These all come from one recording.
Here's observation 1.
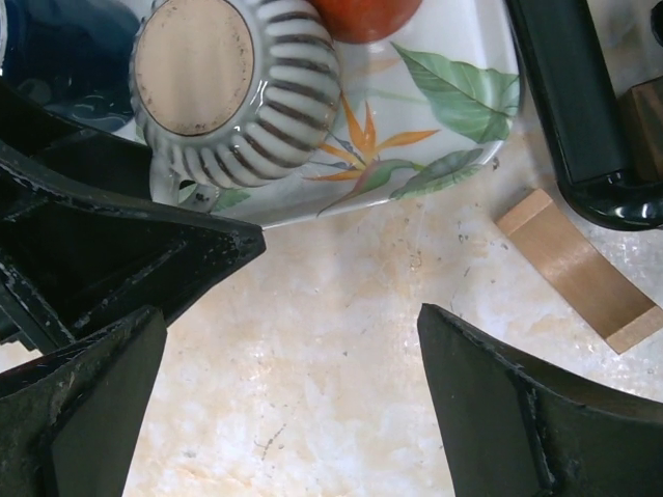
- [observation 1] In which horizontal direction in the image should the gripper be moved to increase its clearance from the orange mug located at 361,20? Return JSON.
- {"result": "left"}
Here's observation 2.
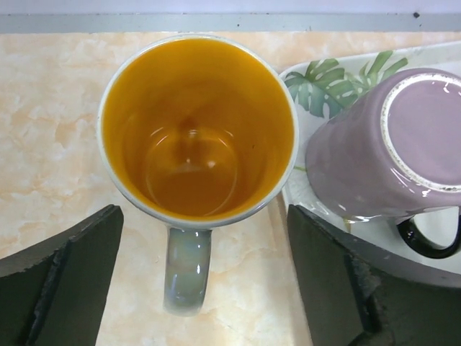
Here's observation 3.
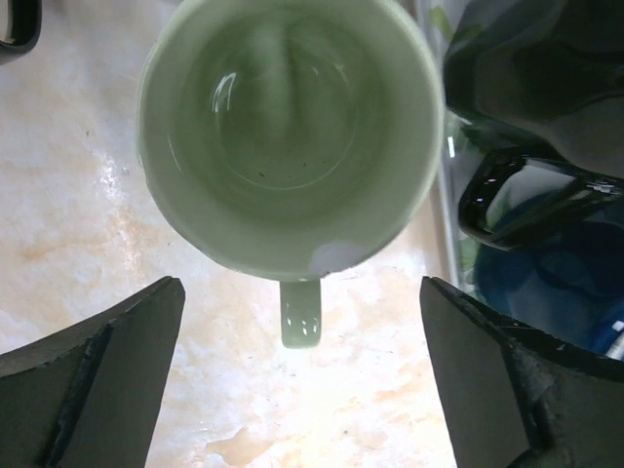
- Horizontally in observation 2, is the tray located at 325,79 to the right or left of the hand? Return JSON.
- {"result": "right"}
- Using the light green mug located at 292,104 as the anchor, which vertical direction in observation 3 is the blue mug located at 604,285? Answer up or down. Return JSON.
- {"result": "down"}
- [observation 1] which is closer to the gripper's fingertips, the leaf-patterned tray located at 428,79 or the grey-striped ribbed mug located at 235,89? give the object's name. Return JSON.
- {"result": "grey-striped ribbed mug"}
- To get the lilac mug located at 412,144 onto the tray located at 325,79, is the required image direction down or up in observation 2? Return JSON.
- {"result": "up"}
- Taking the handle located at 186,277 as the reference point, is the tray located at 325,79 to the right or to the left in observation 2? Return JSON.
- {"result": "right"}
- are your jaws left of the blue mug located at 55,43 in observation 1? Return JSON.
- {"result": false}
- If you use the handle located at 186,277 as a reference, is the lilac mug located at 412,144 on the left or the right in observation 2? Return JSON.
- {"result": "right"}
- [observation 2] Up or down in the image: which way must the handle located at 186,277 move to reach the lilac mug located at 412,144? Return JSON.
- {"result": "up"}
